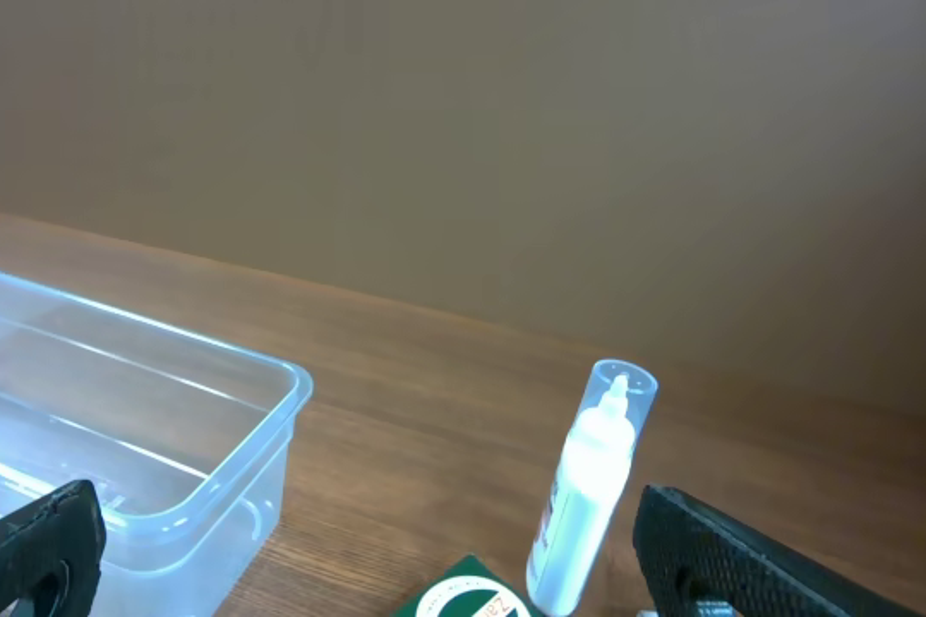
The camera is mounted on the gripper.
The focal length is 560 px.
| forward distance from the fingertips along the tool axis to the container @ (21,388) | 26.3 cm |
| the container @ (21,388) offset from gripper (L/R) | left 26.3 cm |
